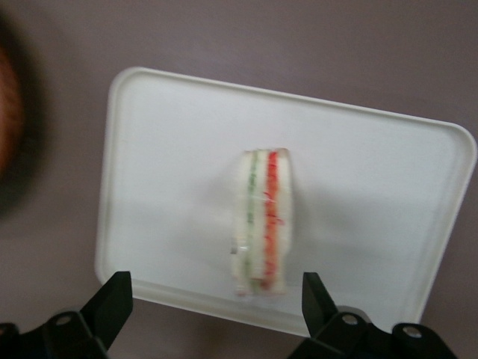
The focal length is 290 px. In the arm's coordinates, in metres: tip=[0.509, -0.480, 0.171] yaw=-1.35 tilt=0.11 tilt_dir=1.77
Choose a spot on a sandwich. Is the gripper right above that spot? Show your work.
Sandwich: pixel (263, 221)
Going straight down, the gripper lands at: (238, 223)
Error right in the picture ≈ 0.022 m
Error up in the picture ≈ 0.002 m
Picture right, in the arm's axes = (cos(yaw), sin(yaw)) = (cos(-1.35), sin(-1.35)) = (0.219, -0.976)
Picture up, in the arm's axes = (-sin(yaw), cos(yaw)) = (0.976, 0.219)
Move = error right × picture right + error up × picture up = 0.022 × (0.219, -0.976) + 0.002 × (0.976, 0.219) = (0.007, -0.021) m
New position = tip + move = (0.509, -0.480) + (0.007, -0.021) = (0.516, -0.501) m
Distance to move = √(0.007² + (-0.021)²) = 0.022 m
Lined up (within 0.02 m)? 0.022 ≥ 0.02, so no
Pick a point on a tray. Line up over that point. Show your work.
Tray: pixel (165, 134)
Going straight down, the gripper lands at: (238, 223)
Error right in the picture ≈ -0.089 m
Error up in the picture ≈ 0.079 m
Picture right, in the arm's axes = (cos(yaw), sin(yaw)) = (cos(-1.35), sin(-1.35)) = (0.219, -0.976)
Picture up, in the arm's axes = (-sin(yaw), cos(yaw)) = (0.976, 0.219)
Move = error right × picture right + error up × picture up = -0.089 × (0.219, -0.976) + 0.079 × (0.976, 0.219) = (0.058, 0.104) m
New position = tip + move = (0.509, -0.480) + (0.058, 0.104) = (0.567, -0.376) m
Distance to move = √(0.058² + 0.104²) = 0.119 m
Lined up to begin with (within 0.02 m)? 0.119 ≥ 0.02, so no
